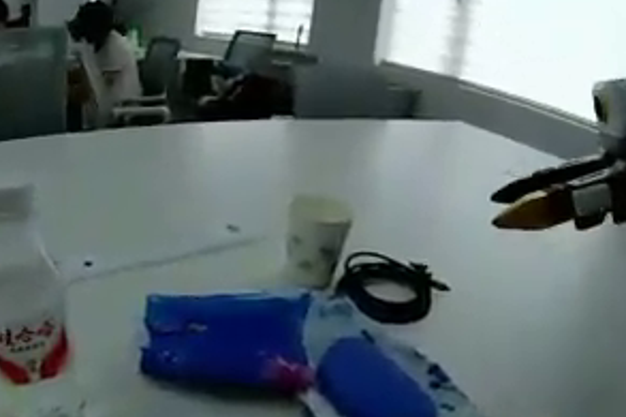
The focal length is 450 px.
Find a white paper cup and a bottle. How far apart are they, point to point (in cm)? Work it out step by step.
White paper cup: at (306, 249), depth ≈ 47.1 cm
Bottle: at (18, 285), depth ≈ 20.6 cm
Difference across the image ≈ 15.8 cm
Depth difference = 47.1 - 20.6 = 26.5 cm
Straight-line distance = √(difference across the image² + depth difference²) = √(15.8² + 26.5²) = 30.9 cm
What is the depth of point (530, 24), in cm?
197.0
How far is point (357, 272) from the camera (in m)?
0.492
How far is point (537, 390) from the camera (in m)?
0.336
